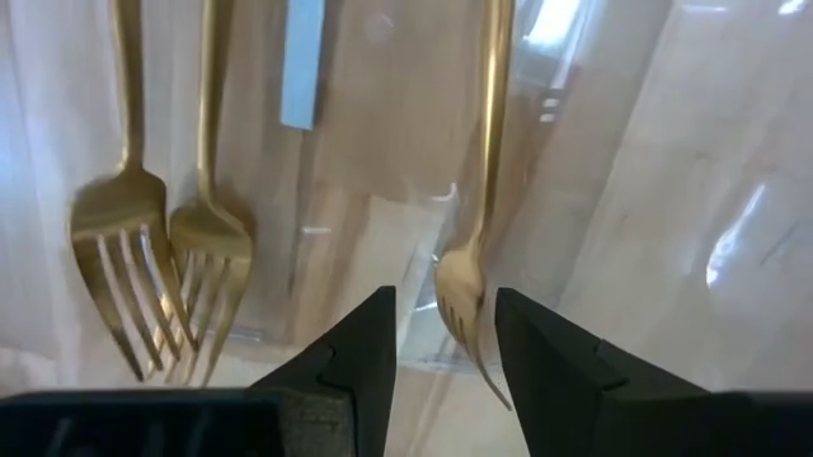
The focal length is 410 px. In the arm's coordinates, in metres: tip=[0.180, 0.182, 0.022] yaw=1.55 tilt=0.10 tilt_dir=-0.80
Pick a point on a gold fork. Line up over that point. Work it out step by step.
Gold fork: at (460, 276)
Going straight down, the gripper lands at: (447, 253)
Offset right in the picture ≈ 0.004 m
Offset up in the picture ≈ -0.007 m
Picture right, in the arm's axes = (cos(yaw), sin(yaw)) = (cos(1.55), sin(1.55)) = (0.021, 1.000)
Picture up, in the arm's axes = (-sin(yaw), cos(yaw)) = (-1.000, 0.021)
Move = offset right × picture right + offset up × picture up = 0.004 × (0.021, 1.000) + (-0.007) × (-1.000, 0.021) = (0.007, 0.004) m
Goal = tip + move = (0.180, 0.182) + (0.007, 0.004) = (0.187, 0.186) m
Distance to move = √(0.007² + 0.004²) = 0.008 m
Lined up before moving (within 0.02 m)? 0.008 < 0.02, so yes
